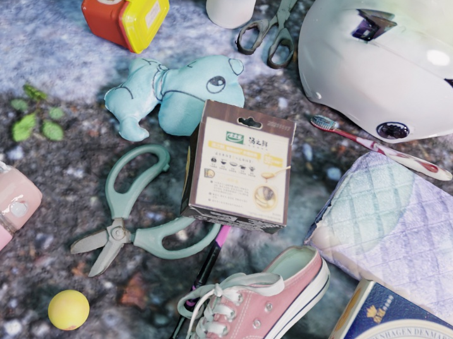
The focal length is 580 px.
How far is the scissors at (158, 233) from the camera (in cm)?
65.4
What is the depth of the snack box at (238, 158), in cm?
65.2
